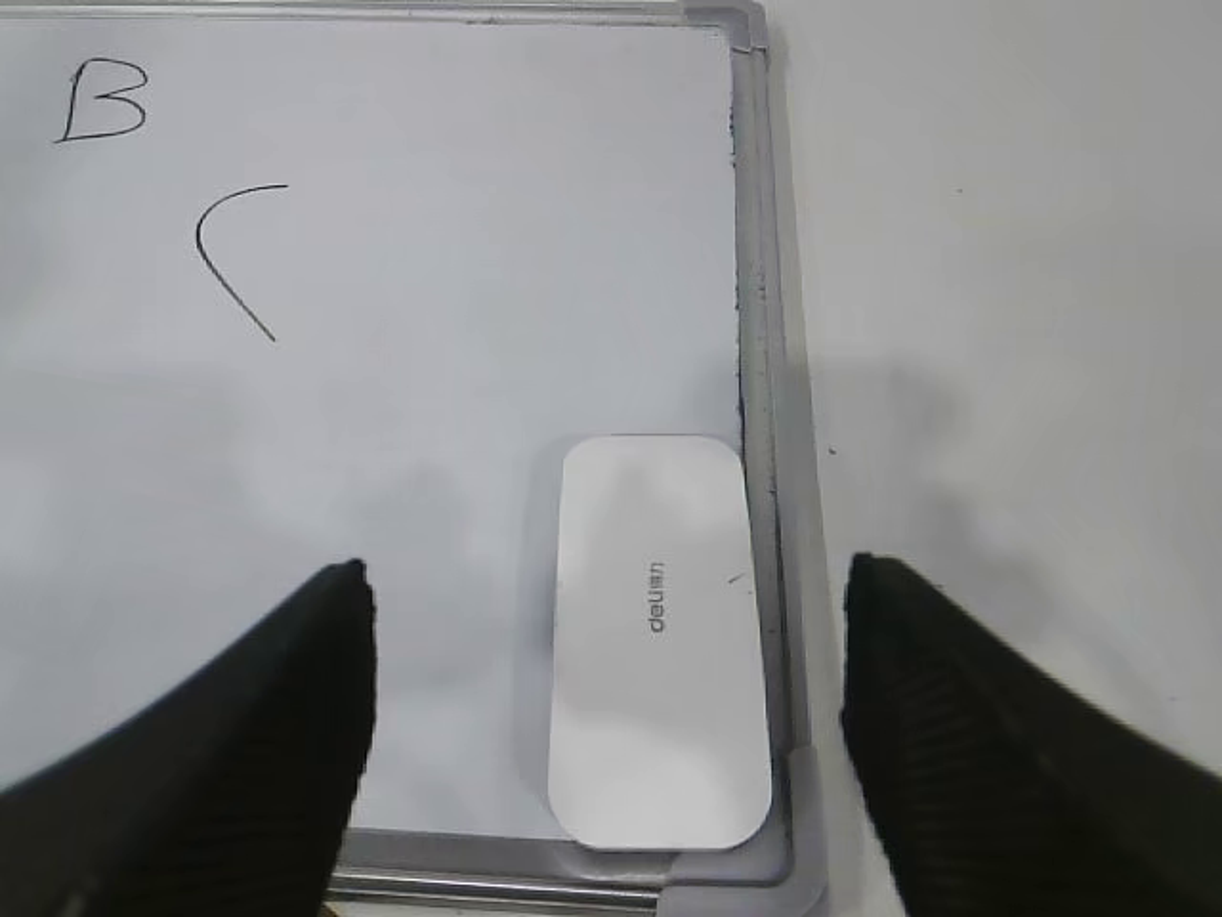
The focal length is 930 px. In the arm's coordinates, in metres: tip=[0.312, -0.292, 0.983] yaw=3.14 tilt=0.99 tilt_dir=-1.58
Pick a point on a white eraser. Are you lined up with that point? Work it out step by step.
White eraser: at (659, 765)
Going straight down, the gripper lands at: (596, 823)
Gap right in the image ≈ 0.017 m
Gap up in the image ≈ 0.014 m
Image right, in the arm's axes = (cos(yaw), sin(yaw)) = (cos(3.14), sin(3.14)) = (-1.000, 0.002)
Image up, in the arm's axes = (-sin(yaw), cos(yaw)) = (-0.002, -1.000)
Move = gap right · image right + gap up · image up = 0.017 · (-1.000, 0.002) + 0.014 · (-0.002, -1.000) = (-0.017, -0.014) m
Goal = tip + move = (0.312, -0.292) + (-0.017, -0.014) = (0.295, -0.306) m
Length of the move = √((-0.017)² + (-0.014)²) = 0.022 m
Lined up (within 0.02 m)? 0.022 ≥ 0.02, so no
